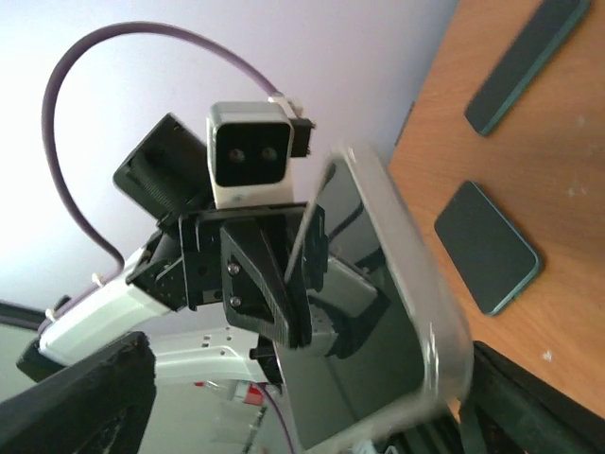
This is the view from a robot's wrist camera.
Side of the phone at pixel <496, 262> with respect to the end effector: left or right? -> Right
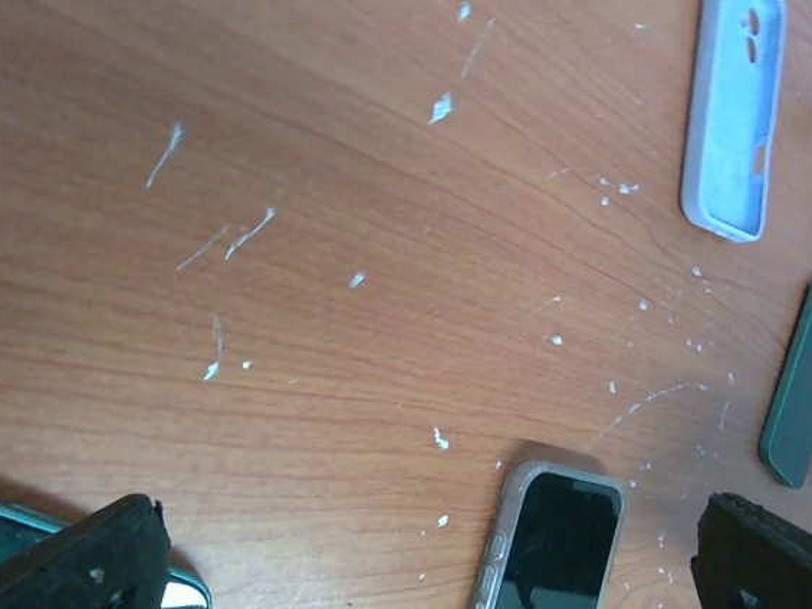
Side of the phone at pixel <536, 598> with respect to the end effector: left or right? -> Right
